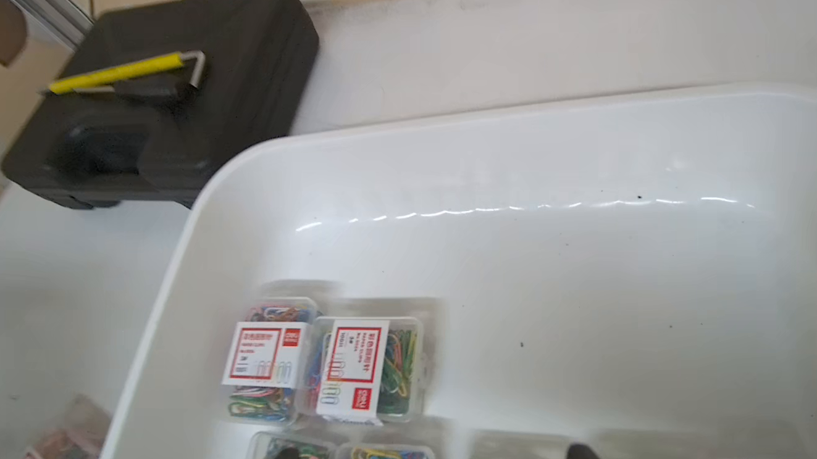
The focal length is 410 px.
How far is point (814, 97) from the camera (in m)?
0.19
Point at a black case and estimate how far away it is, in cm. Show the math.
Location: (101, 148)
Edges: (22, 130), (305, 82)
Size in pixels = √((305 − 22)² + (130 − 82)²) = 287 px
Actual size ≈ 25.4 cm
Distance = focal length × actual size ÷ size in pixels = 410 × 25.4 ÷ 287 = 36.3 cm
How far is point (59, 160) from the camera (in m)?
0.36
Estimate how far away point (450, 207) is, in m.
0.28
